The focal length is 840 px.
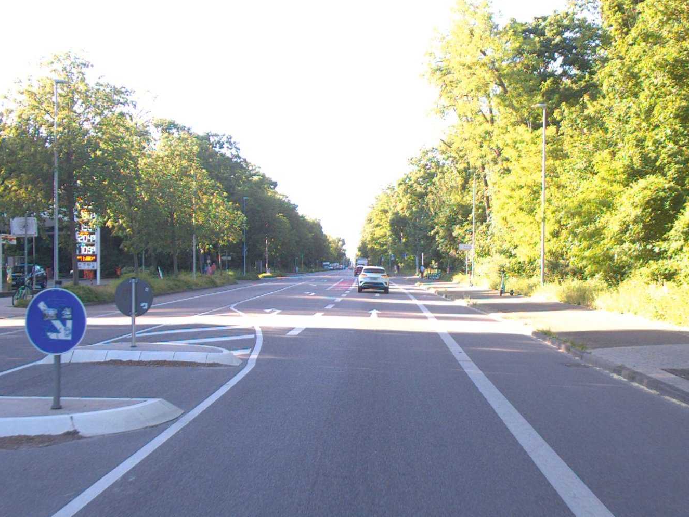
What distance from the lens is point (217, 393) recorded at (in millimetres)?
10098

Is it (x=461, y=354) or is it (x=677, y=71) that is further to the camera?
(x=677, y=71)

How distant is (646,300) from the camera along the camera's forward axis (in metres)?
21.3

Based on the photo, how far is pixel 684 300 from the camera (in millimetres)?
19153

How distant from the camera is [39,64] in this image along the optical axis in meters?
37.7

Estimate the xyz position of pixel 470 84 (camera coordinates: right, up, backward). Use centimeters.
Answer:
(768, 1005, -5060)

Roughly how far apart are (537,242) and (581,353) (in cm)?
2820

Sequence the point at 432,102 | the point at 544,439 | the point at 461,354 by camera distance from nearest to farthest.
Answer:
the point at 544,439, the point at 461,354, the point at 432,102

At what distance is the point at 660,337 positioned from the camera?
16308 millimetres

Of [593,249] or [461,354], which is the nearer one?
[461,354]

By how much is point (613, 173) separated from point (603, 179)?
44cm

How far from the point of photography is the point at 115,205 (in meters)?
38.7

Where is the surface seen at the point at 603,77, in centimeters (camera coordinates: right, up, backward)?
(1073, 716, -3418)

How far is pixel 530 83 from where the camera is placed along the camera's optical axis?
50.8m

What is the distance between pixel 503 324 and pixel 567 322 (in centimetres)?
183

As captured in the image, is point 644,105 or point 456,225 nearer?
point 644,105

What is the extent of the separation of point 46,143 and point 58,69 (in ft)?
13.4

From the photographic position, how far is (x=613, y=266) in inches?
1167

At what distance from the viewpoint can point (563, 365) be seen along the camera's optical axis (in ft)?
43.8

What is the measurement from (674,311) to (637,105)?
41.0 feet

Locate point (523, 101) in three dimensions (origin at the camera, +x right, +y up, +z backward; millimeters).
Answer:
(10895, 9157, -50675)

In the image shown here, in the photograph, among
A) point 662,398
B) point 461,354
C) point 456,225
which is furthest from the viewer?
point 456,225

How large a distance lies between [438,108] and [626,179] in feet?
101
